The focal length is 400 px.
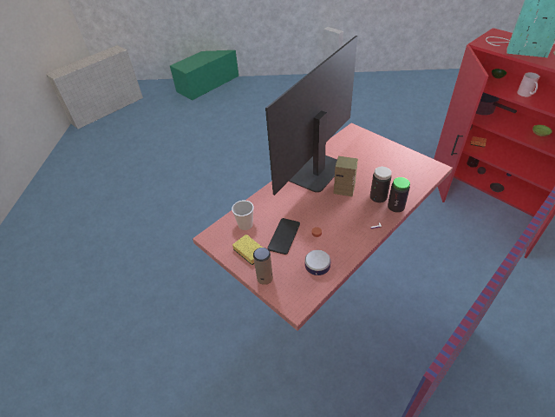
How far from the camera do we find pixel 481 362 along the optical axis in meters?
2.00

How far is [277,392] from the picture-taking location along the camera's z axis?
6.404 feet

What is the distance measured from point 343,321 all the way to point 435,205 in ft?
3.74

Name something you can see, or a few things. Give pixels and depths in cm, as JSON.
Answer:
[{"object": "jar", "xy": [381, 184], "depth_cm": 143.7}, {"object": "cup", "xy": [243, 209], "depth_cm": 145.5}, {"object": "can", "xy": [263, 265], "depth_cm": 120.2}]

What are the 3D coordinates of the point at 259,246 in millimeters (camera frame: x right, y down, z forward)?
(-61, 130, 1358)

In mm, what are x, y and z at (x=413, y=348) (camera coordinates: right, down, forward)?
(710, 733, 2066)

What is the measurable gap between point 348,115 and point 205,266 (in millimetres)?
1348

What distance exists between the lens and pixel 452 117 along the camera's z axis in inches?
102.47

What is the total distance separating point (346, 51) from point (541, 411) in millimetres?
1835

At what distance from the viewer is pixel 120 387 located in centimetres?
200.9

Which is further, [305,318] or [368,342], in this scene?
[368,342]

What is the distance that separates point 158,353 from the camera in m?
2.13

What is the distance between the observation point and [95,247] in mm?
2675

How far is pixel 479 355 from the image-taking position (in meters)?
2.02

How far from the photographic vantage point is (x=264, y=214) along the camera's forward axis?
1502mm

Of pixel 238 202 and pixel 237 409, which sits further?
pixel 237 409

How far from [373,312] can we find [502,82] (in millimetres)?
1660

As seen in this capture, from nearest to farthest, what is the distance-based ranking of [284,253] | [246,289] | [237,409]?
[284,253] < [237,409] < [246,289]
